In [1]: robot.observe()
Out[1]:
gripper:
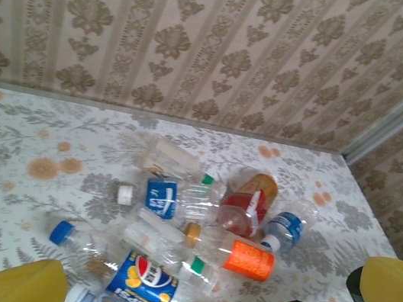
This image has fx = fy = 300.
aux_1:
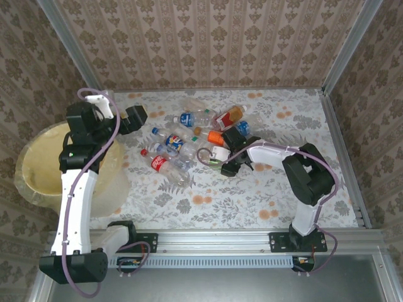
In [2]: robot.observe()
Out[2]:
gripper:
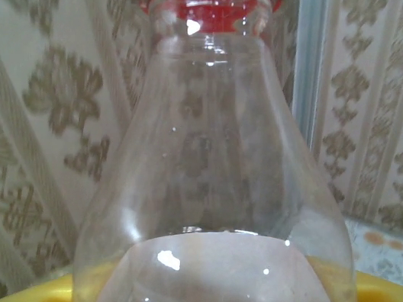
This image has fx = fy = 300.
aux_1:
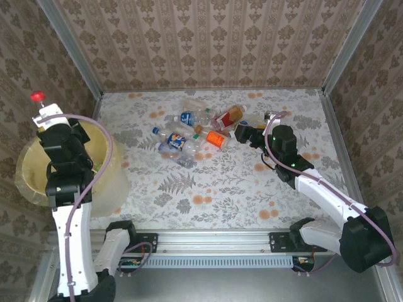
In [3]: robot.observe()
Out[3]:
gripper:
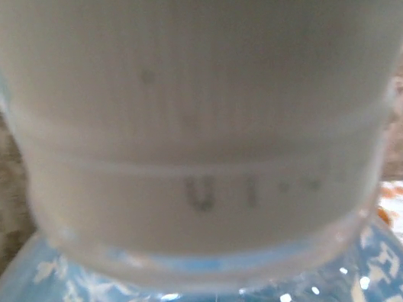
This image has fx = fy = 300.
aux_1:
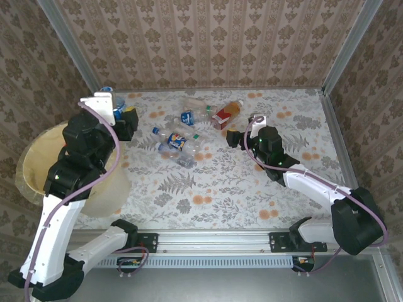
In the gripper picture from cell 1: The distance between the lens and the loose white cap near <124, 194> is 46.1 centimeters.
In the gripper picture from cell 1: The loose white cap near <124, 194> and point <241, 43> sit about 35.7 centimeters from each other.
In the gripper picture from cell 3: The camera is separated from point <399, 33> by 56.0 centimeters.
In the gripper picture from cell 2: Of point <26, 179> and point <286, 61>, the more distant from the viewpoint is point <286, 61>.
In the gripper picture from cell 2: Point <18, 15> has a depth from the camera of 20.7 centimeters.
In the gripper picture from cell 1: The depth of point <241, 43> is 57.7 centimeters.
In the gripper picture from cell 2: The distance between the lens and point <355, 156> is 61.8 centimeters.
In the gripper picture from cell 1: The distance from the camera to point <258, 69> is 63.7 centimeters.
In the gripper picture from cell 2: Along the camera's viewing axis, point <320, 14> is 52.6 centimeters out.
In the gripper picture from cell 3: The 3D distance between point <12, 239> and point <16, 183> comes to 11.3 centimeters.
